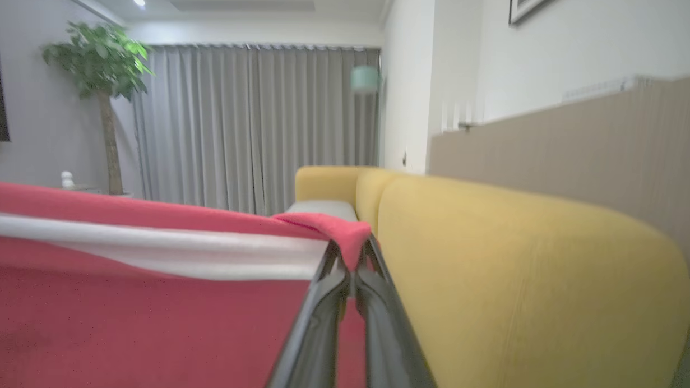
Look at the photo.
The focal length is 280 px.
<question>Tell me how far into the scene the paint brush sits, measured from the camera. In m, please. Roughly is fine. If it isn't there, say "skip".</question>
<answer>skip</answer>
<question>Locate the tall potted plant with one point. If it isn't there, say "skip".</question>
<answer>(100, 60)</answer>
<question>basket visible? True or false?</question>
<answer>false</answer>
